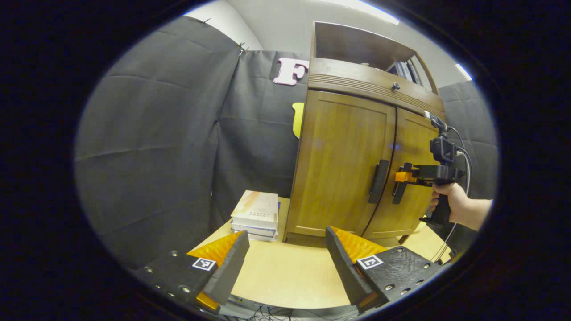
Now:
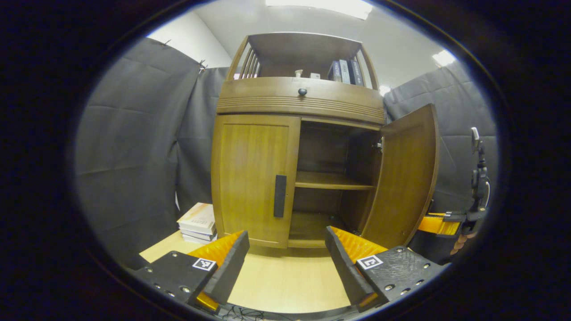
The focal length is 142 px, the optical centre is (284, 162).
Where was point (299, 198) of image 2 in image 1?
hidden
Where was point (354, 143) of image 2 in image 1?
hidden
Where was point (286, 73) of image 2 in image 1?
hidden
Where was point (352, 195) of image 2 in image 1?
hidden
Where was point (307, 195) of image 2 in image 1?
hidden
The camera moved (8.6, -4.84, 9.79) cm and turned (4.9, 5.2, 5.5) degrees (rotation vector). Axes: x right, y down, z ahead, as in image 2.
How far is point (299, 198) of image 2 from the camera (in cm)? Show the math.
Match in image 1: hidden, so can't triangulate
Depth by eye ≈ 82.7 cm
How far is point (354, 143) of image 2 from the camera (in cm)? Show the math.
Match in image 1: hidden, so can't triangulate
Depth by eye ≈ 66.0 cm
